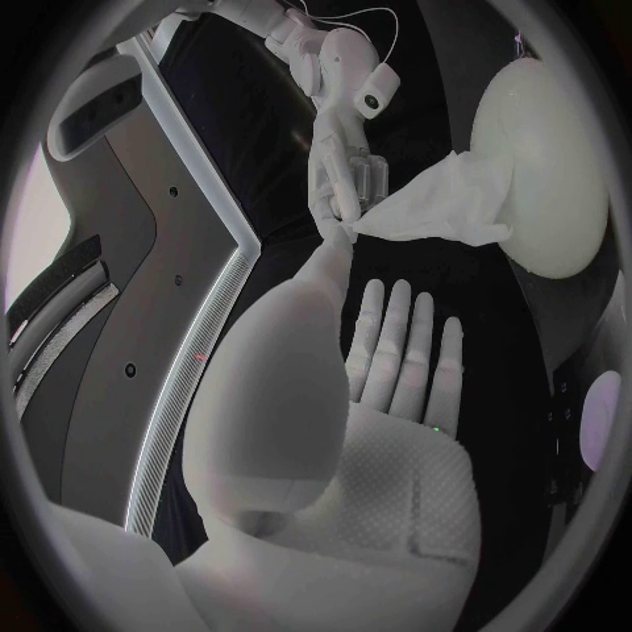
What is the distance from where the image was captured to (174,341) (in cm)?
104.5

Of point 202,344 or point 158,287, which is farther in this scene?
point 202,344

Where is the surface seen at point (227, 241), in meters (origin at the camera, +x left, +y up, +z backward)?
(0.791, 0.528, -1.387)

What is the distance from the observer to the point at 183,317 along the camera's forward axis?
43.56 inches

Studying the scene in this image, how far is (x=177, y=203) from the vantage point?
99.5 cm

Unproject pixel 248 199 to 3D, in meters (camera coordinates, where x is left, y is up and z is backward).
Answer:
(0.623, 0.843, -1.394)

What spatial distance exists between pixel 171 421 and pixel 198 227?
121.4cm

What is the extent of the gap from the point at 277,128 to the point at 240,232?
0.815 m

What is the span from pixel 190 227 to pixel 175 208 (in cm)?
16.7

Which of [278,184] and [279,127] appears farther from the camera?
[278,184]

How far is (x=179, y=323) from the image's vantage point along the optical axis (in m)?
1.080

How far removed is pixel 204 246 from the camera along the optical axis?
1.224 m

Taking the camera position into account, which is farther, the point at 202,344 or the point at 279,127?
the point at 202,344

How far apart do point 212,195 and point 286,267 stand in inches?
33.60

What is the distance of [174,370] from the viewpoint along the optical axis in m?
1.034

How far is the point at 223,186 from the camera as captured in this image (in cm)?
129.8

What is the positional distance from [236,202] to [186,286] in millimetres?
770

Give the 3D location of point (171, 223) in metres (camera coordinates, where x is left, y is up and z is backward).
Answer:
(1.069, 0.552, -0.979)

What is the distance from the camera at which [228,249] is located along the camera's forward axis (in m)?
1.408

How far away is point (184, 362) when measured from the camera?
43.57 inches

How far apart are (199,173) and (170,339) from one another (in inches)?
42.92
